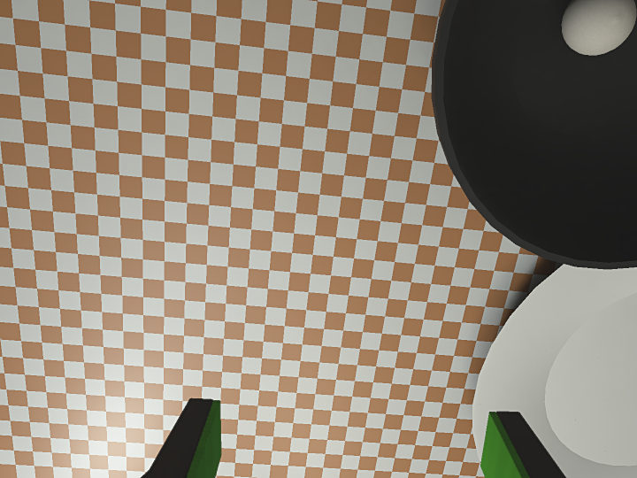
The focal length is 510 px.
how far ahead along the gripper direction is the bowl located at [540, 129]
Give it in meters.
0.134 m.
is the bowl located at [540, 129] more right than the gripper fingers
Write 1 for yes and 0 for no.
1
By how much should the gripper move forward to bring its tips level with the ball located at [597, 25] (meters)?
0.108 m.
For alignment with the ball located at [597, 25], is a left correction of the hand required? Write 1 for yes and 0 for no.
0
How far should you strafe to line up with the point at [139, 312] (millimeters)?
101 mm left.
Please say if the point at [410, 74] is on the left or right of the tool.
Right.
